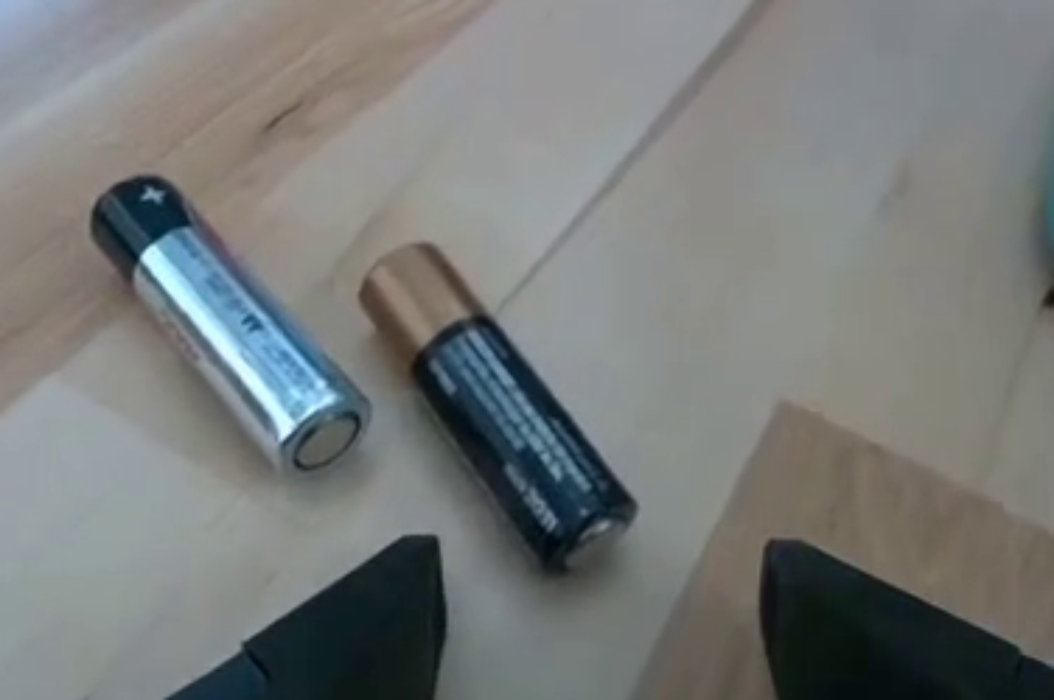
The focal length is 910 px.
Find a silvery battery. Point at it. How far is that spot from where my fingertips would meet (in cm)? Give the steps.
Where the fingertips would meet: pixel (603, 591), depth ≈ 11.0 cm
Silvery battery: pixel (290, 393), depth ≈ 11.1 cm
Forward = object depth − fingertip depth = 11.1 − 11.0 = 0.1 cm
Right of the fingertips ≈ -3.8 cm
Down from the fingertips ≈ -2.4 cm
Straight-line distance = √(forward² + right² + down²) = √(0.1² + (-3.8)² + (-2.4)²) = 4.5 cm
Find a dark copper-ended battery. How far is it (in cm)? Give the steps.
Location: (531, 455)
Edges: (449, 436), (534, 372)
Apparent size = √((534 − 449)² + (436 − 372)²) = 106 px
Actual size ≈ 1.3 cm
Distance = focal length × actual size / apparent size = 910 × 1.3 / 106 = 11.2 cm
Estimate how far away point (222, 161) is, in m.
0.144
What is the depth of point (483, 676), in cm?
10.5
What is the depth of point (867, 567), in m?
0.120
